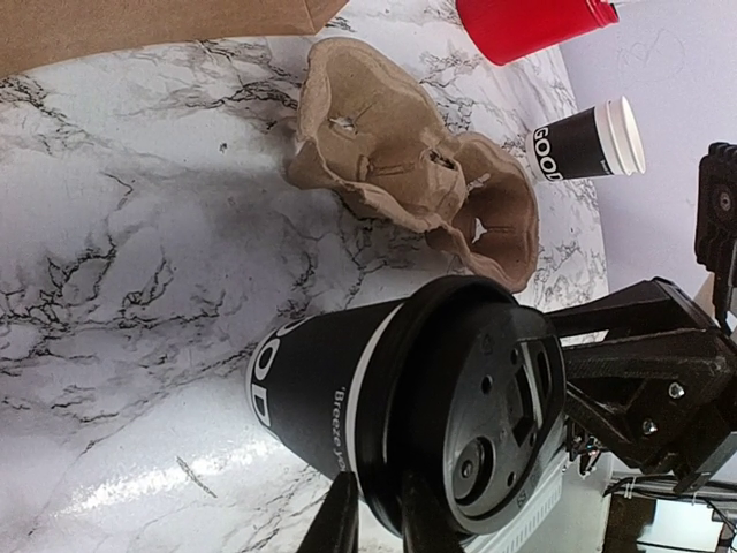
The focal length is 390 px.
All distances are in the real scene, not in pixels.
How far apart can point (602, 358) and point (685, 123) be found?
70.4 cm

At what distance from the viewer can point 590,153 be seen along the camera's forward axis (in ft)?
1.143

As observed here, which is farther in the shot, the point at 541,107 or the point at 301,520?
the point at 541,107

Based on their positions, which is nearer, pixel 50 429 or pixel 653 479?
pixel 50 429

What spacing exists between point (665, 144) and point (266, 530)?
80.8 cm

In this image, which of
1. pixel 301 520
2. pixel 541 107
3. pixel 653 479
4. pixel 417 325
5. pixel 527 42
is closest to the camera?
pixel 417 325

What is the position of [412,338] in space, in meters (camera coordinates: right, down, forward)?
(0.009, 0.014, 0.097)

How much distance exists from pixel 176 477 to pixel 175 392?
0.133 feet

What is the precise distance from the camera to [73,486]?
11.3cm

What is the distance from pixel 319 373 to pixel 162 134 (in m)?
0.132

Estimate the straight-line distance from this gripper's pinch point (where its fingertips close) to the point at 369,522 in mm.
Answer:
160

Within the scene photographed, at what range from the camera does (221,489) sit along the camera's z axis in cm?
16.0

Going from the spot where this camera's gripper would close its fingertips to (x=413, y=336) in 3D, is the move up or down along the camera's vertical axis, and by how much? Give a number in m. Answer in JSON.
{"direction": "up", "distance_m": 0.040}

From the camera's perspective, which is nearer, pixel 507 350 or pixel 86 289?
pixel 507 350

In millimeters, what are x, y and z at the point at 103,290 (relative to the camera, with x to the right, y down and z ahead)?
(-113, 3, 134)

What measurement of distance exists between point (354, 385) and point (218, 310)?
98 mm

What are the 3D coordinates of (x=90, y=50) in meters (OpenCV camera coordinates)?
(-0.129, -0.106, 0.121)

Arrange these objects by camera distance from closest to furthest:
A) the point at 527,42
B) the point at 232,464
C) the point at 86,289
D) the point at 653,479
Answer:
1. the point at 86,289
2. the point at 232,464
3. the point at 527,42
4. the point at 653,479

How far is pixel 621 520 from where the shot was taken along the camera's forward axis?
201.4 cm

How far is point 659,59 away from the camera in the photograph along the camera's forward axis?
52.8 centimetres

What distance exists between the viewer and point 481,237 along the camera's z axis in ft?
0.982

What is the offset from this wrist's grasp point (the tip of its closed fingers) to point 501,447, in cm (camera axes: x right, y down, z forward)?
(3.6, -0.6, 1.0)

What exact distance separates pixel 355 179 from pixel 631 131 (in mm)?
306

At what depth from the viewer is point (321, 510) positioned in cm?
7.2

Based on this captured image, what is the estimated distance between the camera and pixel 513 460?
0.107 m

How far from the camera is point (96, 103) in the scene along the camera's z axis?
5.13 inches

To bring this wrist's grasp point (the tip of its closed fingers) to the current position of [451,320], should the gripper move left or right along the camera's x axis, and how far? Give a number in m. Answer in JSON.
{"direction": "right", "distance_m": 0.019}
